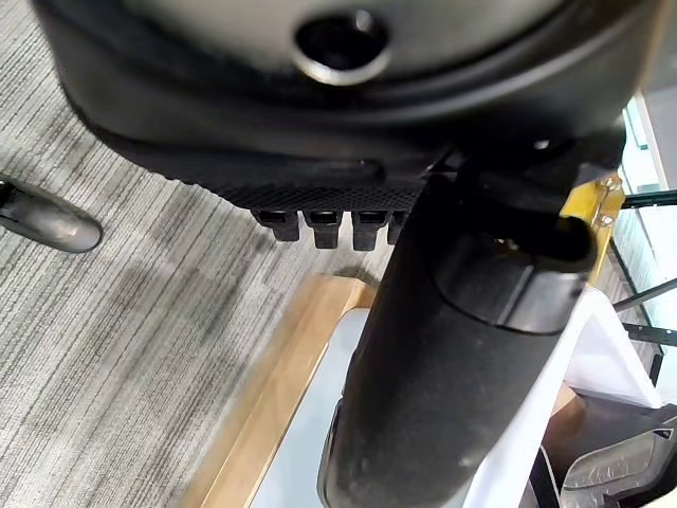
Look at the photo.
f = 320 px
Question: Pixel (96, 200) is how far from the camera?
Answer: Looking through the camera, pixel (96, 200) is about 0.439 meters away.

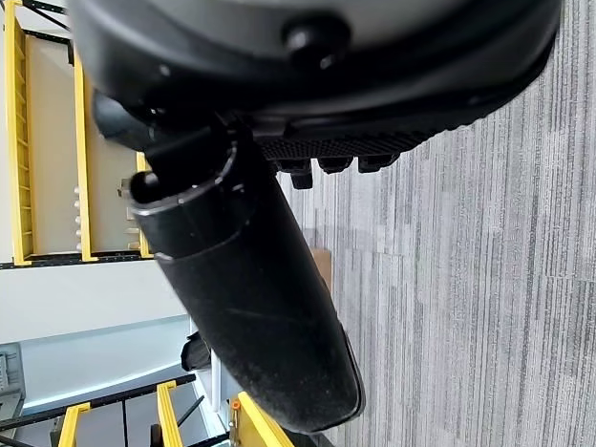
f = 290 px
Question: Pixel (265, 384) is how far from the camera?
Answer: Looking through the camera, pixel (265, 384) is about 0.079 meters away.

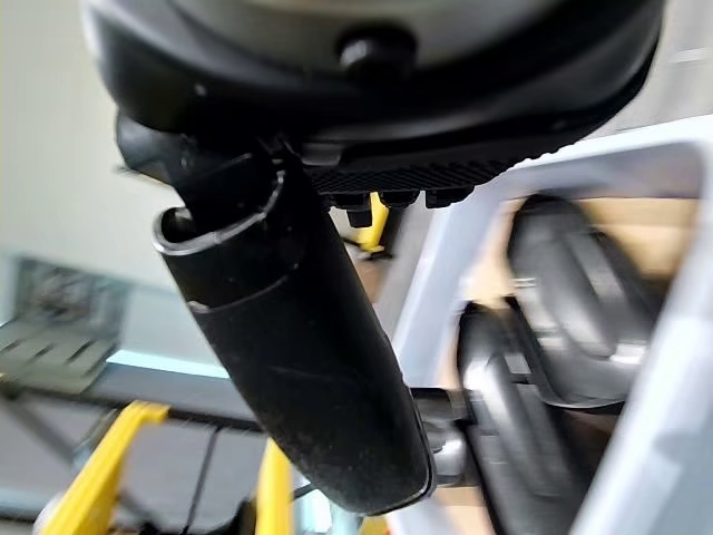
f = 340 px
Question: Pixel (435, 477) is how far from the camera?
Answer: Looking through the camera, pixel (435, 477) is about 0.101 meters away.

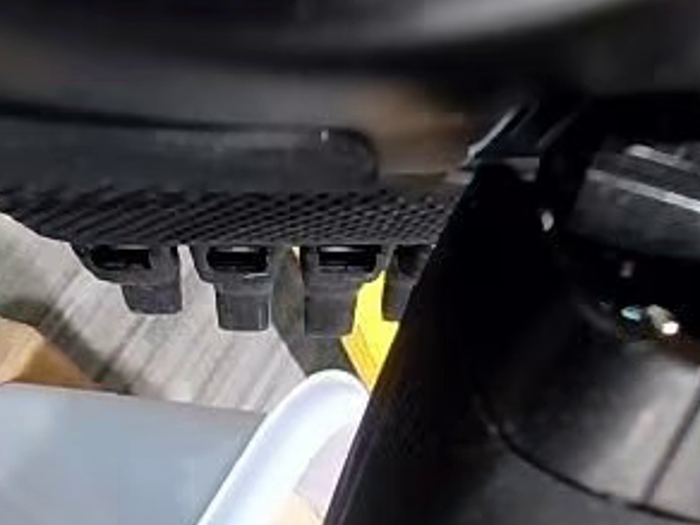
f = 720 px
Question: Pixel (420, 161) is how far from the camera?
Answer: Looking through the camera, pixel (420, 161) is about 0.063 meters away.

